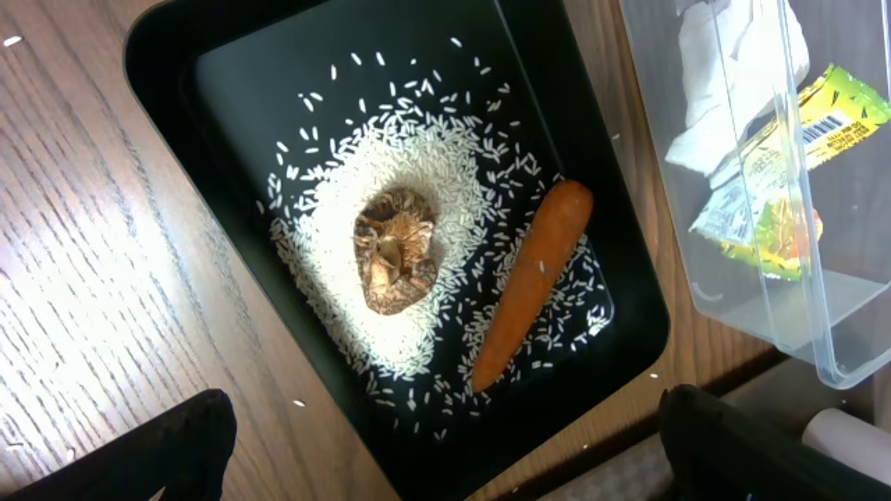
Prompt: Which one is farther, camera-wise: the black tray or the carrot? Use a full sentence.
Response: Comparing how far the black tray and the carrot are from the camera, the farther is the carrot.

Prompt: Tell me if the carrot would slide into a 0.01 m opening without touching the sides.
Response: No

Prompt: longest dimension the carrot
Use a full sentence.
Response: In the real world, the longest dimension of the carrot is about 0.136 m.

